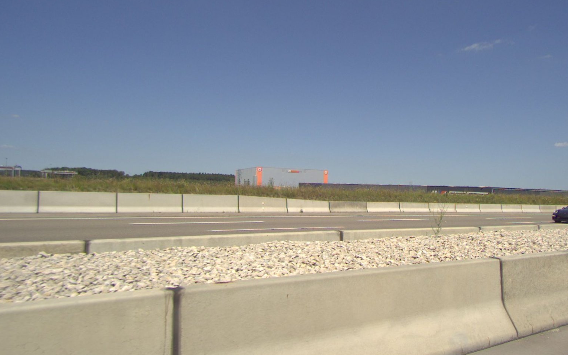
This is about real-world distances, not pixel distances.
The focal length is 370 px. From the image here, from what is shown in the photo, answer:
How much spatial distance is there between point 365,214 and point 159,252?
69.8 ft

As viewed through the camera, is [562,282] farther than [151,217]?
No

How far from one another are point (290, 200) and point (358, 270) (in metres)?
22.8

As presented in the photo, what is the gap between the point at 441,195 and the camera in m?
37.0

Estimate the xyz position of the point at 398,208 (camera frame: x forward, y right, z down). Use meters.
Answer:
(30.03, 9.62, 2.54)

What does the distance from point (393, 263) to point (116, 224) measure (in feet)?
42.0

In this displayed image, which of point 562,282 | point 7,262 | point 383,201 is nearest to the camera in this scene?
point 7,262

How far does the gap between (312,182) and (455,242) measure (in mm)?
25581

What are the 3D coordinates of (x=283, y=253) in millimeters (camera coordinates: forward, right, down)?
(4217, 0, 852)

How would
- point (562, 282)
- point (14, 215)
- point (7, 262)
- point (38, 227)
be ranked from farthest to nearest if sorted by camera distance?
1. point (14, 215)
2. point (38, 227)
3. point (562, 282)
4. point (7, 262)

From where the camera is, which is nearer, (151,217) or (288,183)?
(151,217)

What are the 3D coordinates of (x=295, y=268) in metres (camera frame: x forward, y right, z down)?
(3.54, 0.11, 0.86)

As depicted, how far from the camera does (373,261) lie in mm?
3957

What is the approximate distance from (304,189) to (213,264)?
2662 cm

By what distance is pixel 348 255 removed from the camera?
13.7ft

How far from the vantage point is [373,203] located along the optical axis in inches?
1145

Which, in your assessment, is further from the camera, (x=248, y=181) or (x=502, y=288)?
(x=248, y=181)

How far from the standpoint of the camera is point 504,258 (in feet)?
13.0

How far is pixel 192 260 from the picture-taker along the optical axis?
3.82 metres

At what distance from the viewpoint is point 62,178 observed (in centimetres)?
2357

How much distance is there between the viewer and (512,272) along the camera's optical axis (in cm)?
402

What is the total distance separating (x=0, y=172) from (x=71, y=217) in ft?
27.6

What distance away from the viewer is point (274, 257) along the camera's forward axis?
3980mm
